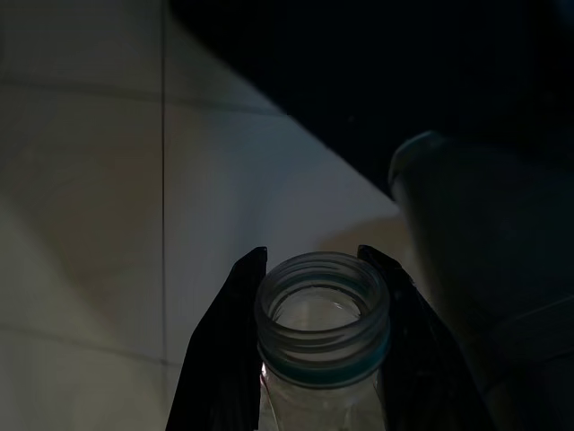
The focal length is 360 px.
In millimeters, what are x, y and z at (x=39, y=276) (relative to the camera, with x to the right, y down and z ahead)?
(-598, 158, 865)

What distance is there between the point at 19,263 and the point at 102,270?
0.218 metres

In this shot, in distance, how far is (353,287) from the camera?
8.7 centimetres

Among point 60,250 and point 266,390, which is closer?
point 266,390

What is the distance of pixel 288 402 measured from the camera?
0.271ft

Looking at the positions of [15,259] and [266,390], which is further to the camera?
[15,259]

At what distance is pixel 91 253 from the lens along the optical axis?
833 millimetres

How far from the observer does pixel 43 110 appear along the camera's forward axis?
2.721 feet

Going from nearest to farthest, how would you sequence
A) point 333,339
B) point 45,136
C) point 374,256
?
1. point 333,339
2. point 374,256
3. point 45,136

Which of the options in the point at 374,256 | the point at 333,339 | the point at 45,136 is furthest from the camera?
the point at 45,136

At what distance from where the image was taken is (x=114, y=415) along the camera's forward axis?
95.3 centimetres

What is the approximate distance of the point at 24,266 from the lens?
2.836 feet

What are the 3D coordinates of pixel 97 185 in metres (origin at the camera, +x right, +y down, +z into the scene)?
(-0.431, -0.056, 0.817)

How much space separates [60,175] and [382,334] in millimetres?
932

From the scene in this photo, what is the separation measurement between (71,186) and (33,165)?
0.341 ft

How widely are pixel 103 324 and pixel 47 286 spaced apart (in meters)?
0.163

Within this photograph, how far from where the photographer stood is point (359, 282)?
0.087m

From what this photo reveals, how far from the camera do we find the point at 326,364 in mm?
73

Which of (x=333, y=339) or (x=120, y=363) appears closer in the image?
(x=333, y=339)

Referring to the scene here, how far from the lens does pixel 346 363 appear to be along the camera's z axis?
0.239 ft

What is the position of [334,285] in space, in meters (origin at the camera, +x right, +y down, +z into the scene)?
(0.011, 0.018, 0.089)

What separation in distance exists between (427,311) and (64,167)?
0.929m

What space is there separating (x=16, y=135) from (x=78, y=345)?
524mm
